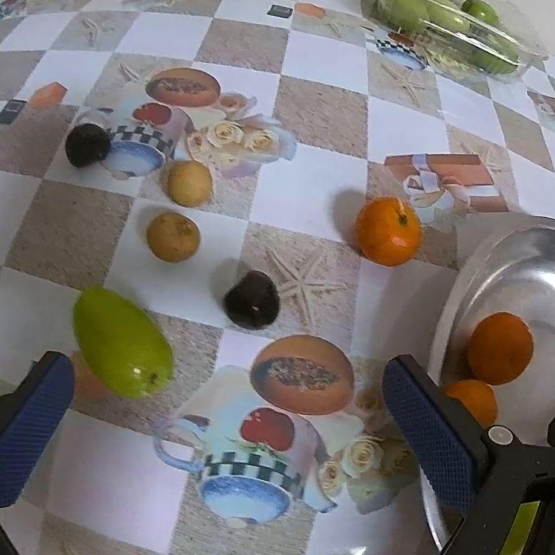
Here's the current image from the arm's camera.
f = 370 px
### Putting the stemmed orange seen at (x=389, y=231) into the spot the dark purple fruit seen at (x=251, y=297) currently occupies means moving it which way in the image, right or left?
left

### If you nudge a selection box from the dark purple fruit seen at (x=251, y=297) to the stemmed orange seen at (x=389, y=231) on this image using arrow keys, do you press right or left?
right

